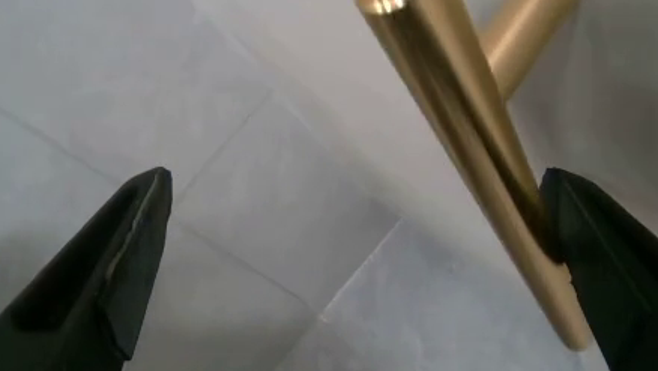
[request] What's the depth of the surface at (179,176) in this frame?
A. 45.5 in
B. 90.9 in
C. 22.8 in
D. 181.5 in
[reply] C
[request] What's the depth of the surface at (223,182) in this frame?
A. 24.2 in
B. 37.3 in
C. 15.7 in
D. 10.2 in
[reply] A
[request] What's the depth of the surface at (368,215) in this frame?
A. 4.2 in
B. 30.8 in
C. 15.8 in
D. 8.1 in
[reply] B
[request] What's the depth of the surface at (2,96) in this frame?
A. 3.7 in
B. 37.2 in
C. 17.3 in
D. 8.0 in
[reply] C
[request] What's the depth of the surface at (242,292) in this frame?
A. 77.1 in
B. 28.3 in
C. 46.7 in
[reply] B
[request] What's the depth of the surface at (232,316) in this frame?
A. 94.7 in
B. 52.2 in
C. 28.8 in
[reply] C
